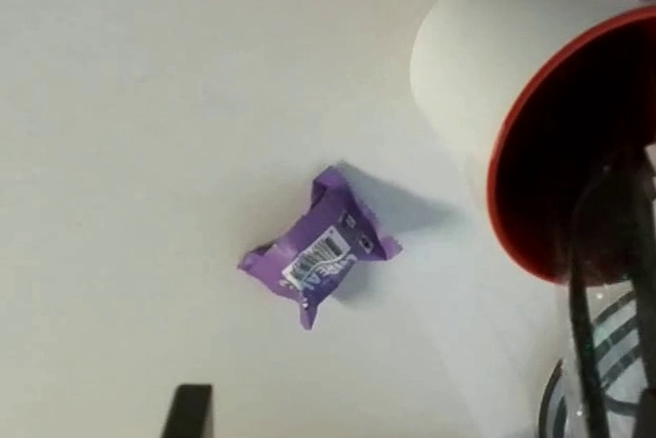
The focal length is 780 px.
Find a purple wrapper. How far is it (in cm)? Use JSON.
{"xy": [339, 238], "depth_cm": 33.5}
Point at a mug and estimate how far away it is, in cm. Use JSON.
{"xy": [523, 94], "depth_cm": 22.3}
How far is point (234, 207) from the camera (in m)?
0.343
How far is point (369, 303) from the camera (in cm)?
38.4
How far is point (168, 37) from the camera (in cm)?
29.9
